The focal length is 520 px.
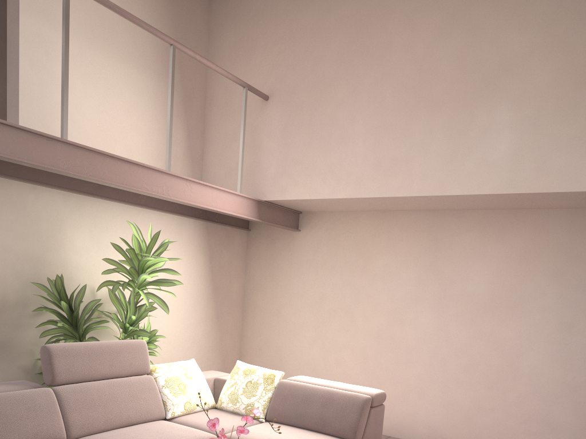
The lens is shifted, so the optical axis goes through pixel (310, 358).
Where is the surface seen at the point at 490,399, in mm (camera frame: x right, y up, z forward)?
(1633, -382, 4719)

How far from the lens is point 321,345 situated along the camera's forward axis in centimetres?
561

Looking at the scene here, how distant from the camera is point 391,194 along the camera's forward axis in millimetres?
4358

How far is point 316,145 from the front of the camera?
185 inches

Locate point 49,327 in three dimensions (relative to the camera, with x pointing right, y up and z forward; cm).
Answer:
(-208, 25, 414)

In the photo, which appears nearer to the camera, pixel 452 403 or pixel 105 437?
pixel 105 437

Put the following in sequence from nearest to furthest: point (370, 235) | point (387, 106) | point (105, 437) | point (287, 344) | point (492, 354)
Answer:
point (105, 437)
point (387, 106)
point (492, 354)
point (370, 235)
point (287, 344)

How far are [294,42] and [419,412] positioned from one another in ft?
12.0

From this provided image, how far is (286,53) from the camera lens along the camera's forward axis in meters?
4.80

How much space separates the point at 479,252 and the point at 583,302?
97 cm

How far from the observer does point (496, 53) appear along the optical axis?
385 cm

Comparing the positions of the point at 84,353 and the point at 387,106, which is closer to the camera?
the point at 84,353

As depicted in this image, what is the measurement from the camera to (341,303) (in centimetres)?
545

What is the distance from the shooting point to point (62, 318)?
384 cm

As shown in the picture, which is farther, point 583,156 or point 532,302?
point 532,302

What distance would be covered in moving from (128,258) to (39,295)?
739 mm

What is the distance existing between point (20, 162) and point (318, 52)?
9.29 ft

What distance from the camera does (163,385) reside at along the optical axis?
12.7 feet

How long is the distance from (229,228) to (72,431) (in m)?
3.26

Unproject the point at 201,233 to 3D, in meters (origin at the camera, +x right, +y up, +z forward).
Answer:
(-1.14, 1.30, 5.41)

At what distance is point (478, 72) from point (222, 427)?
3.28 meters

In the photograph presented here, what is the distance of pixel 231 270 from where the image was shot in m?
5.89

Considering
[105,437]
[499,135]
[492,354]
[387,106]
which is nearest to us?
[105,437]
